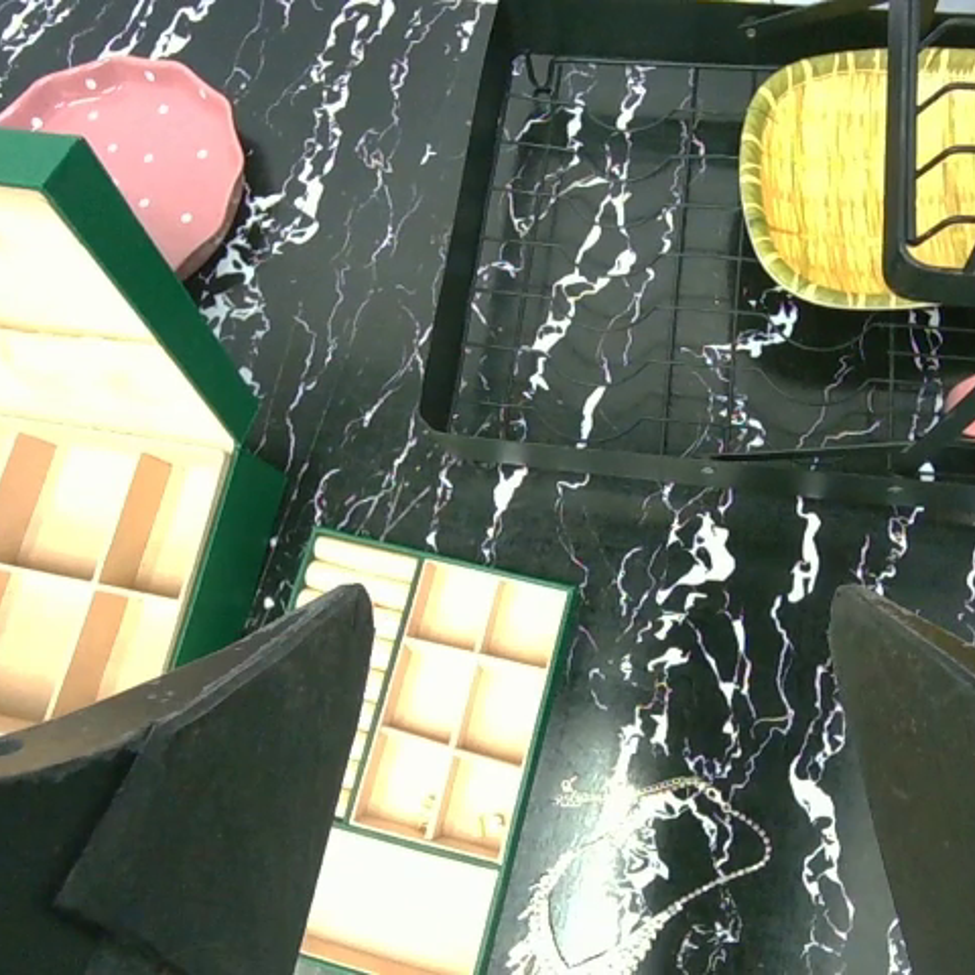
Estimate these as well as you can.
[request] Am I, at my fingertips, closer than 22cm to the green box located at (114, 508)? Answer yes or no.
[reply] No
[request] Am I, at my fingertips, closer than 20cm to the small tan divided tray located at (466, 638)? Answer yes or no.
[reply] No
